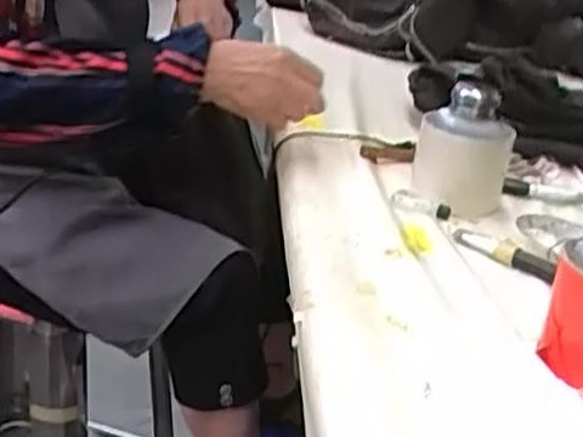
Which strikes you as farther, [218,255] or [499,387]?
[218,255]

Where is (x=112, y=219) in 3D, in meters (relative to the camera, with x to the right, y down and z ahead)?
(-0.199, 0.001, 0.919)

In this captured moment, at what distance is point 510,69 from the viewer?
3.011 feet

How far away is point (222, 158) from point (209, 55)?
0.512ft

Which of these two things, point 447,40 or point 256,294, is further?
point 447,40

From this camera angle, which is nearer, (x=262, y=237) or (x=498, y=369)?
(x=498, y=369)

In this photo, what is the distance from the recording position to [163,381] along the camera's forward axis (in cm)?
132.1

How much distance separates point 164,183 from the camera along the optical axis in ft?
2.995

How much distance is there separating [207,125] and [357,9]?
70.7 centimetres

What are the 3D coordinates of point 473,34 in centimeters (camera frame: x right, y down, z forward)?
(28.9, -29.4, 134.1)

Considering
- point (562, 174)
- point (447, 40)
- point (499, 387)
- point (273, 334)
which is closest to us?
point (499, 387)

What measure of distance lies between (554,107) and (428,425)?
537 mm

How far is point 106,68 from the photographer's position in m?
0.743

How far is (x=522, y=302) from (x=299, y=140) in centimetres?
35.8

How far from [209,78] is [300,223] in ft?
0.556

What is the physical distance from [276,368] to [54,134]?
1.565ft

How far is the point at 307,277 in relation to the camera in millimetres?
571

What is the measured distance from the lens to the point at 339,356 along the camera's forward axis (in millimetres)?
476

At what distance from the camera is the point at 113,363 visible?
152.8cm

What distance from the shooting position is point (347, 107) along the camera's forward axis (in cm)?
115.6

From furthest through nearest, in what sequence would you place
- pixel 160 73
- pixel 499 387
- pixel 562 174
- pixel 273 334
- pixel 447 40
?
pixel 447 40, pixel 273 334, pixel 562 174, pixel 160 73, pixel 499 387

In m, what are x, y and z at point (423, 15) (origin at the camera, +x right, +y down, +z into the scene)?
(0.207, -0.321, 1.321)

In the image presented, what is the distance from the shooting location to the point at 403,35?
1.333 m
